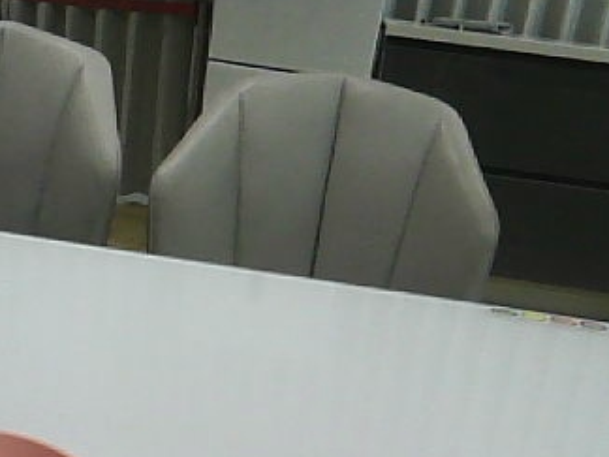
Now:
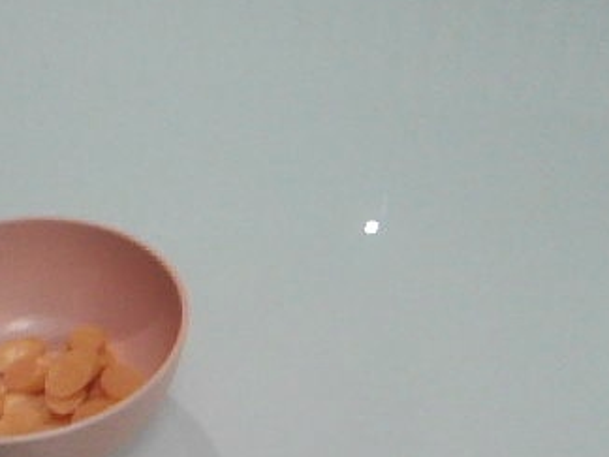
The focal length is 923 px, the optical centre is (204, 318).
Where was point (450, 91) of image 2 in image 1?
[357, 385]
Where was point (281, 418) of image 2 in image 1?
out of view
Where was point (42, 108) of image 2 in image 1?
out of view
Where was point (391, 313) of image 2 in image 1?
out of view
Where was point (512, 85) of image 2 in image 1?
[412, 386]
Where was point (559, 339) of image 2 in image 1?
out of view
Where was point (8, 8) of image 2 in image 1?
out of view
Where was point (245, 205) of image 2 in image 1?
out of view
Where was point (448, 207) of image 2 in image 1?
out of view
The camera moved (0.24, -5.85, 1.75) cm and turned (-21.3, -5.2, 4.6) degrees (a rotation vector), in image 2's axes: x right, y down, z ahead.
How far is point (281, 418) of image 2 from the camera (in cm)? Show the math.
In image 1: out of view, so can't triangulate
Estimated depth ~ 40.1 cm
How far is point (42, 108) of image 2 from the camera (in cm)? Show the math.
In image 1: out of view, so can't triangulate
Estimated depth ~ 60.1 cm
